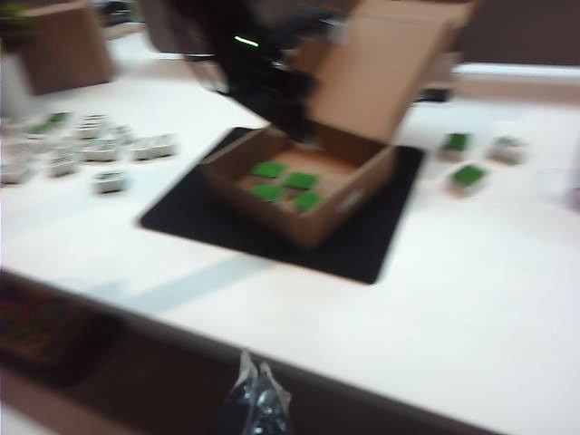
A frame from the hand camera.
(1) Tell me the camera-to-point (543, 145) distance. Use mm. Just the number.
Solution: 632
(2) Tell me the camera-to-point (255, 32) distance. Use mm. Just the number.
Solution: 387
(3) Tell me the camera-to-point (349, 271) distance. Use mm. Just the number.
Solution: 486
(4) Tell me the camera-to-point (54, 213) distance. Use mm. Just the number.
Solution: 639
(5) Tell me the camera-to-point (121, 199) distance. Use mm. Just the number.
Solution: 647
